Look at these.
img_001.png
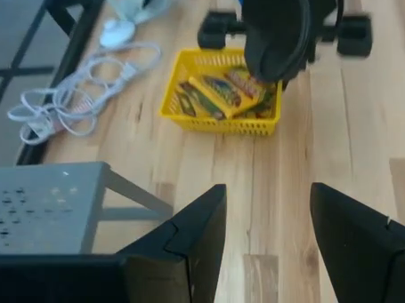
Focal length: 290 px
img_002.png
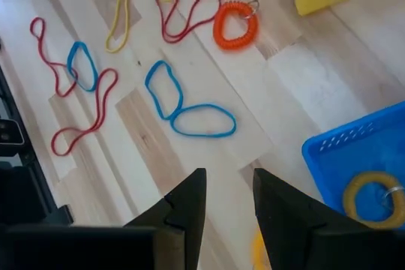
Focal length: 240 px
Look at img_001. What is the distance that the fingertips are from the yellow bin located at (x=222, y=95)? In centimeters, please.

The yellow bin located at (x=222, y=95) is 27.0 centimeters away.

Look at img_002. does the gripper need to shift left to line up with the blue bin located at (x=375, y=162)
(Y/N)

N

